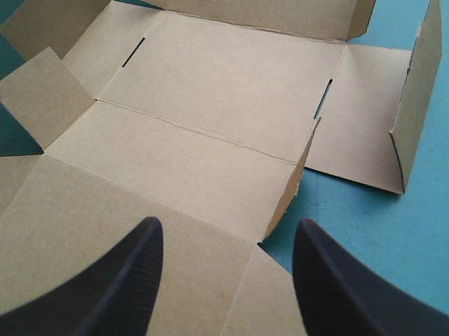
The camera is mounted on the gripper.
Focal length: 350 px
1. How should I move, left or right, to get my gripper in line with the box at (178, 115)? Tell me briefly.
That's left.
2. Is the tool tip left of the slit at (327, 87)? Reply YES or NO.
YES
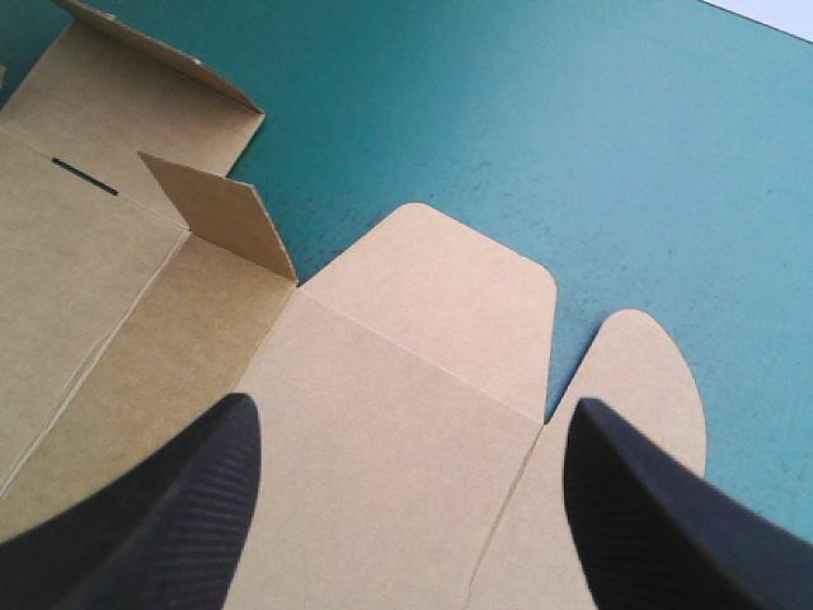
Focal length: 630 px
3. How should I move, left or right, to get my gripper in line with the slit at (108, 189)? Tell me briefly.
That's left.
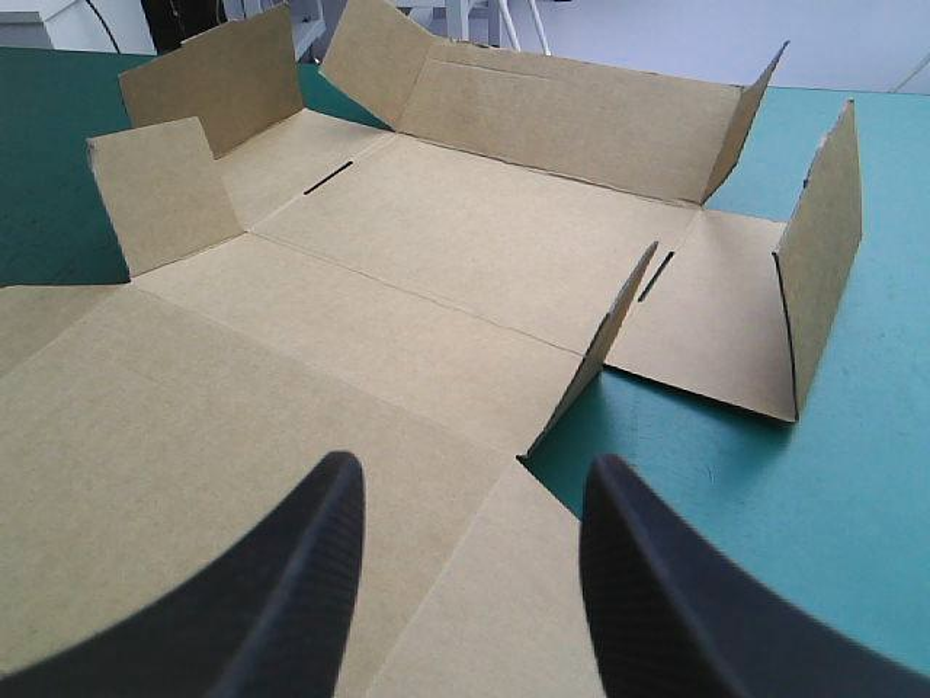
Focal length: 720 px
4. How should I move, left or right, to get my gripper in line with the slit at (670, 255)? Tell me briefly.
That's right.
